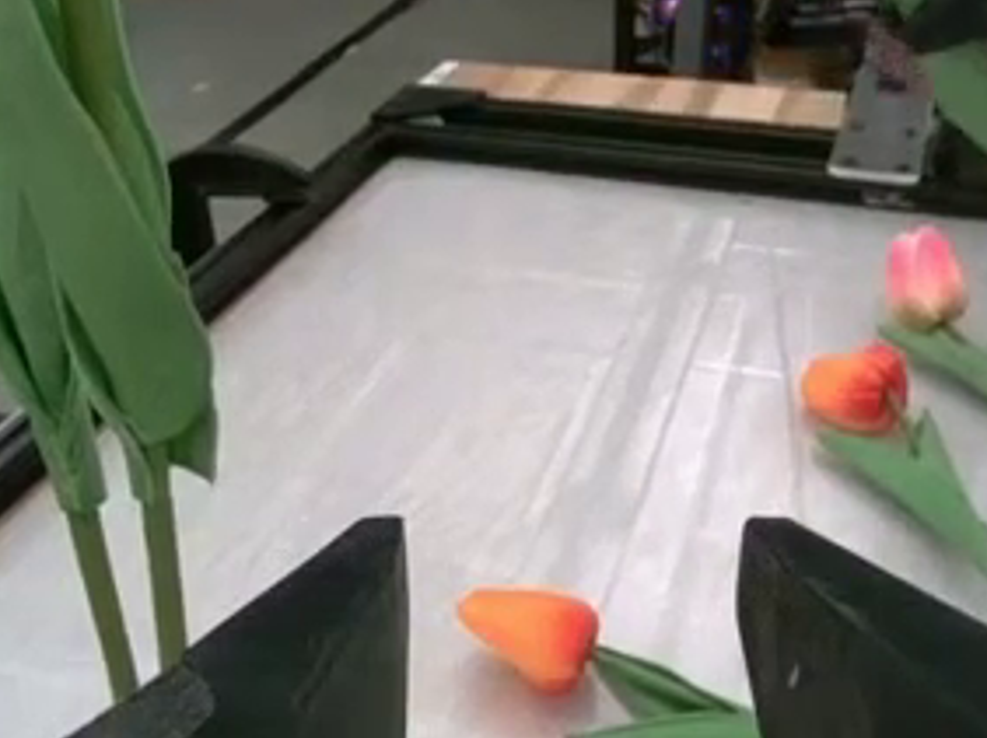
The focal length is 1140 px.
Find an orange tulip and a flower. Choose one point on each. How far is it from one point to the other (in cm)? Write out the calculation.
Orange tulip: at (852, 382), depth ≈ 46.9 cm
Flower: at (533, 624), depth ≈ 36.6 cm
Gap across the image ≈ 15.8 cm
Depth gap = 46.9 - 36.6 = 10.3 cm
Distance = √(gap across the image² + depth gap²) = √(15.8² + 10.3²) = 18.9 cm
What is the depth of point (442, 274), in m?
0.611
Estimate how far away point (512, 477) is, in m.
0.465
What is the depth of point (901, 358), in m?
0.523
